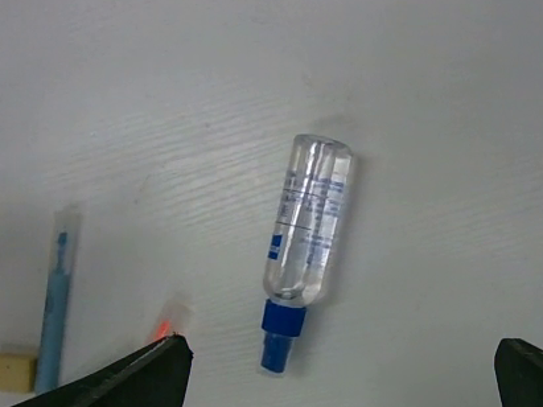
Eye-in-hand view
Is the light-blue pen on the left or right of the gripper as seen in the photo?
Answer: Left, judging by the image.
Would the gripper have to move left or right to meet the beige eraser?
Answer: The beige eraser? left.
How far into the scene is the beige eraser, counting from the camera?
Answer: 32.0 cm, roughly.
